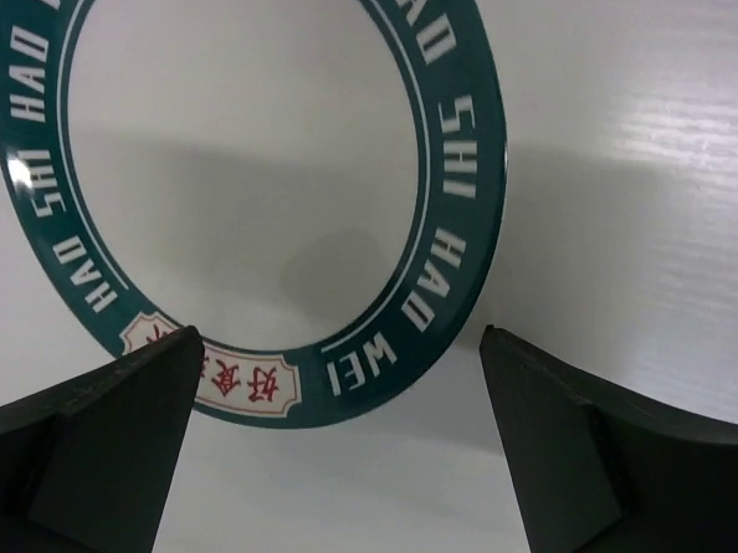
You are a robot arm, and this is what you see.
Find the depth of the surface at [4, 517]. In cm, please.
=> 6.8 centimeters, roughly.
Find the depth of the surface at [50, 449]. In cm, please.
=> 7.8 centimeters or so.
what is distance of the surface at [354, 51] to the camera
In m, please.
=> 0.131 meters or so.
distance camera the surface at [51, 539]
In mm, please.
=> The depth is 79 millimeters.
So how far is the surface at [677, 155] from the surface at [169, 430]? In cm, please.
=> They're about 14.2 centimeters apart.
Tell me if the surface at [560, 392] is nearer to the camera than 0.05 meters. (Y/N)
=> N.
